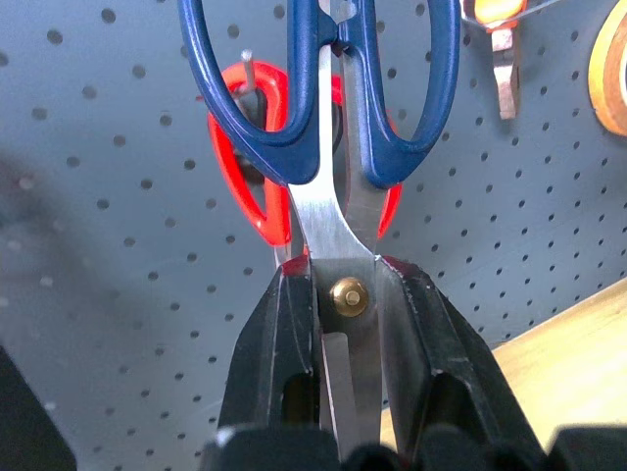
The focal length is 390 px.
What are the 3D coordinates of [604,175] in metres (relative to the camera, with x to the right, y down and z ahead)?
(0.242, -0.052, 0.314)

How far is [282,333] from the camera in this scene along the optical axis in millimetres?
69

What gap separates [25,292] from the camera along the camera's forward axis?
0.734ft

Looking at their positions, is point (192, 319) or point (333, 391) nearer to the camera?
point (333, 391)

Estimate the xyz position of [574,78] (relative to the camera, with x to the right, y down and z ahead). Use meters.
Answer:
(0.184, -0.112, 0.266)

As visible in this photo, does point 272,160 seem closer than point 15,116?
Yes

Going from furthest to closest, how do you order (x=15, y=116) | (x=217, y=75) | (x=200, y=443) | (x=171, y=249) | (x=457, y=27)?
1. (x=200, y=443)
2. (x=171, y=249)
3. (x=15, y=116)
4. (x=457, y=27)
5. (x=217, y=75)

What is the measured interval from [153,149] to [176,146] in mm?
13

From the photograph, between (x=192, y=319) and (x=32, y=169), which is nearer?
(x=32, y=169)

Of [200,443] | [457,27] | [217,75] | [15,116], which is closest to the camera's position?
[217,75]

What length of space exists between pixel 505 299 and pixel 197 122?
27.9 centimetres

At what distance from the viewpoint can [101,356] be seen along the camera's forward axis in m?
0.253

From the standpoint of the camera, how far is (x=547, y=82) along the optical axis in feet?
0.842

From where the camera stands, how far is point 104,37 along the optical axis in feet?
0.609

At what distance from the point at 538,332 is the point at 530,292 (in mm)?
33

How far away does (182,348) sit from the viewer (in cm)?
26.9

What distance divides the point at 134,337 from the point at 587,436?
25.8 cm

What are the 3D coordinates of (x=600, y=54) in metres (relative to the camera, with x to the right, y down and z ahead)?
(0.194, -0.124, 0.256)

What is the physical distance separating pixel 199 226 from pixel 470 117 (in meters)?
0.186

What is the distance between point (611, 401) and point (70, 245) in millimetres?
370

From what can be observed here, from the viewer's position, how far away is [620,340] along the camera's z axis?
0.296 meters

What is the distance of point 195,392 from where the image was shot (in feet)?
0.949

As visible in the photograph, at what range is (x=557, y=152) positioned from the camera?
28.6 centimetres
